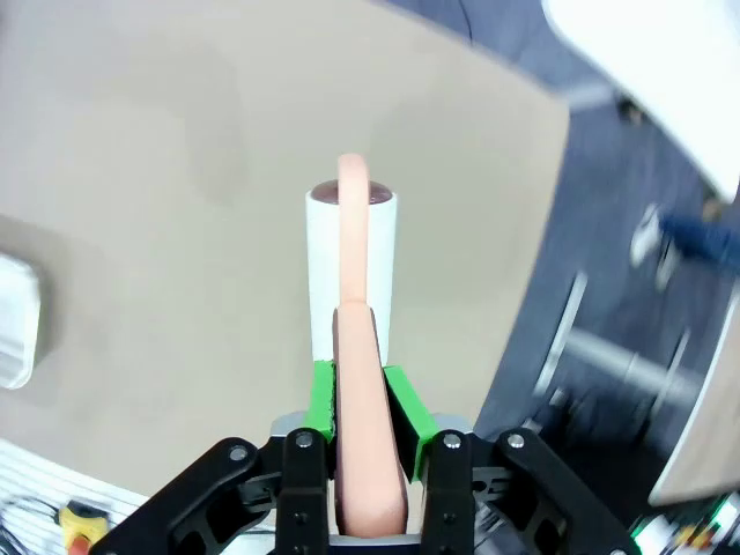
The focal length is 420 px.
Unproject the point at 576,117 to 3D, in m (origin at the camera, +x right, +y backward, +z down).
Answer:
(0.795, -1.410, -0.654)

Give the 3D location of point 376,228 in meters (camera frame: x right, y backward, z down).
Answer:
(0.002, -0.196, -0.027)

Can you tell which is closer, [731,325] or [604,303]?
[731,325]

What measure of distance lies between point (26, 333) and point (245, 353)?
9.74 inches

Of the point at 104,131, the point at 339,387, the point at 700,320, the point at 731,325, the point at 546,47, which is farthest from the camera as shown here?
the point at 700,320

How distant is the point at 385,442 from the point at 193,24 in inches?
16.01

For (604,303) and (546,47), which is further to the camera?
(604,303)

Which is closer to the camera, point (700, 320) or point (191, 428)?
point (191, 428)

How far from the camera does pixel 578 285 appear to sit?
1.525 metres

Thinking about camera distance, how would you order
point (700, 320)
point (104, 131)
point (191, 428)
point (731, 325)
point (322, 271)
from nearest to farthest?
point (322, 271), point (104, 131), point (191, 428), point (731, 325), point (700, 320)

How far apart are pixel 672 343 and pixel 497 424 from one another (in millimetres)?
1152

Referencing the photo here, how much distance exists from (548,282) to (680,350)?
3.742 feet

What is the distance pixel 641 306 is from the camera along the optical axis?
5.494 ft

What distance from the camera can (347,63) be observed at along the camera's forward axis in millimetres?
376

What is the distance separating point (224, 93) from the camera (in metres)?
0.352

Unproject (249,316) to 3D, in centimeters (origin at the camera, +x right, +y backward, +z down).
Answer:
(-11.9, -39.8, 3.0)

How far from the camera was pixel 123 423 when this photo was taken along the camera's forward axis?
37.8cm

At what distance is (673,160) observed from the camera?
160.3cm

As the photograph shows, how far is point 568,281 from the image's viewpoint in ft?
4.977

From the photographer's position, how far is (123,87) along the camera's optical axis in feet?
1.058

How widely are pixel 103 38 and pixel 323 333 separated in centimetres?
37.4

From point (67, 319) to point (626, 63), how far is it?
0.782 metres

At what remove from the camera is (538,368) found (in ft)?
5.076
